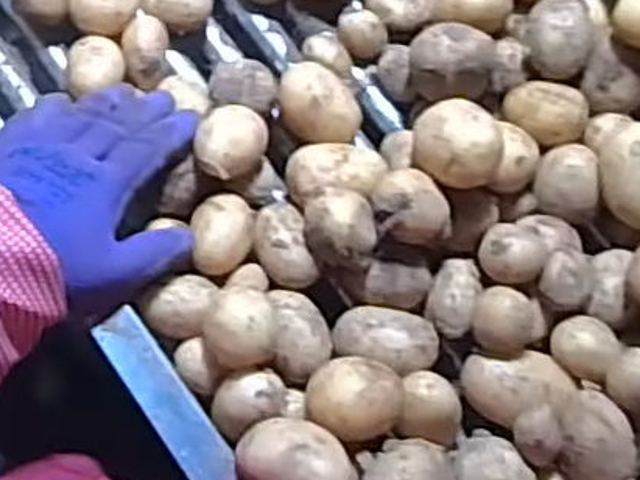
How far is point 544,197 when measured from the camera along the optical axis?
0.570 metres

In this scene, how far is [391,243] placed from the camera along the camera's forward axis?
1.728ft

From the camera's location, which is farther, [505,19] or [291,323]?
[505,19]

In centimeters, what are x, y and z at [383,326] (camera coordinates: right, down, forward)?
(3.5, 4.8, 52.5)

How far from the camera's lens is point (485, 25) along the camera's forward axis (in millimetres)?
578

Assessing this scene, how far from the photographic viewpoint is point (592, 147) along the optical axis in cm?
57.6

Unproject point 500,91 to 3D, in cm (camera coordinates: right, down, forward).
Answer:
(11.0, -9.1, 58.6)

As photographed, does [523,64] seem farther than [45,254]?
Yes

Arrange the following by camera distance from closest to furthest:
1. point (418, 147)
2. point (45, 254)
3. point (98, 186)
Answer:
point (45, 254) → point (98, 186) → point (418, 147)

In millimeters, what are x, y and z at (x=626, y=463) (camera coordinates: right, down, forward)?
(157, 115, 501)

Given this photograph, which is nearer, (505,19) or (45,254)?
(45,254)

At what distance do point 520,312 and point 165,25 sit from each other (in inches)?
10.66

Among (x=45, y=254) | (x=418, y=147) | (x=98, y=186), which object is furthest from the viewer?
(x=418, y=147)

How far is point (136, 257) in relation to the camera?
486 millimetres

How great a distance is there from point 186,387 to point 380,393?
0.104 meters

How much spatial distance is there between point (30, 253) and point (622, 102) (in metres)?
0.362

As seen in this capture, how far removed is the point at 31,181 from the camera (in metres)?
0.467

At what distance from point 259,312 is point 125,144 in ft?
0.388

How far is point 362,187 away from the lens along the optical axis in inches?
21.19

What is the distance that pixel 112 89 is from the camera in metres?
0.531

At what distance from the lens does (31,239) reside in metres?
0.426

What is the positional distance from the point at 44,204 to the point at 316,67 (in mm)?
188

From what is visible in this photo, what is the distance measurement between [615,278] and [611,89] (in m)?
0.117
